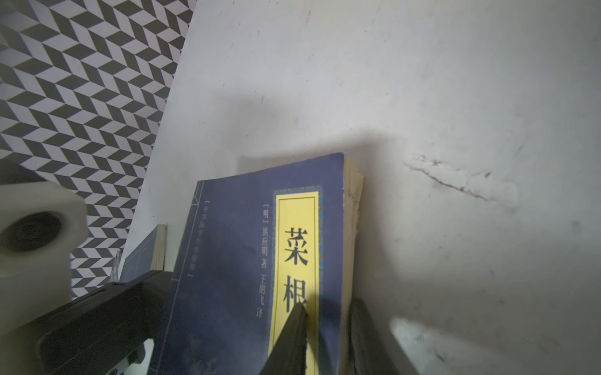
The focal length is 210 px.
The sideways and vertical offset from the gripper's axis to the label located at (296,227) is 0.5cm left and 2.5cm up.
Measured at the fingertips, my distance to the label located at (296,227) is 3.5cm.
